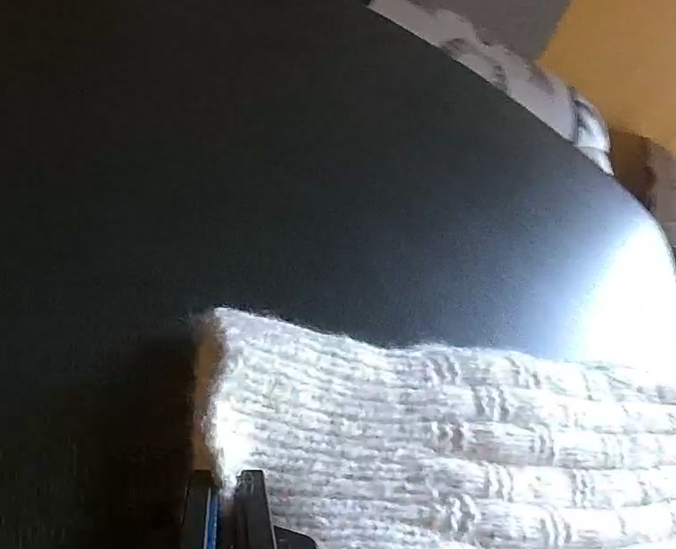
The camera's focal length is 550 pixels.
I'd like the distance from the camera to the surface at (622, 59). (in mm)
=> About 812 mm from the camera.
How far from the camera would you say the surface at (623, 343) is? (in mm)
=> Maybe 262 mm.
Order the surface at (592, 282) and the surface at (639, 178) by distance to the camera: which is closest?
=> The surface at (592, 282) is closer to the camera.
Is the surface at (409, 116) set back farther from the camera than the surface at (399, 487)?
=> Yes
What depth does the camera see the surface at (492, 158) at? (in mm)
=> Its depth is about 305 mm.
Estimate the real-world distance between the surface at (639, 178) and the surface at (592, 282). (in mm)
=> 699 mm
